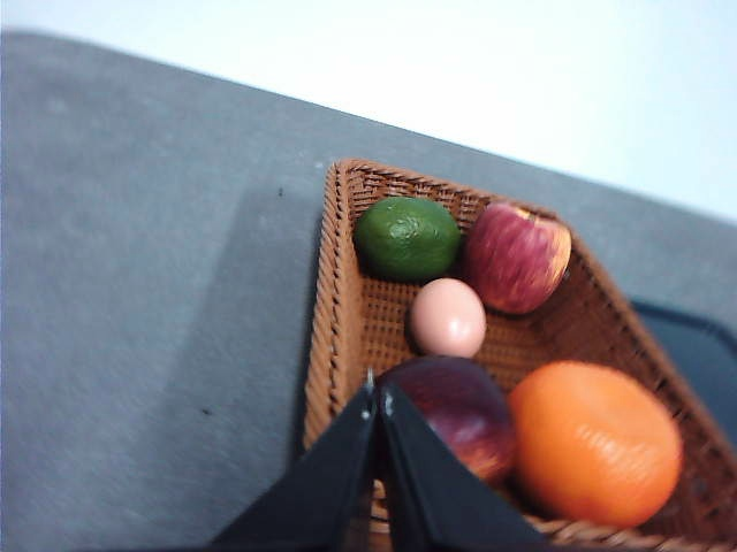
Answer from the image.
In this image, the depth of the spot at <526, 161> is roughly 75.5 centimeters.
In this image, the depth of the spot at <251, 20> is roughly 63.2 centimeters.
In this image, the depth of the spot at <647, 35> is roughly 66.4 centimeters.
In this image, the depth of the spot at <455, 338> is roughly 28.6 centimeters.
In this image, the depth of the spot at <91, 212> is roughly 35.0 centimeters.
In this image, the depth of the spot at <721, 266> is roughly 64.5 centimeters.
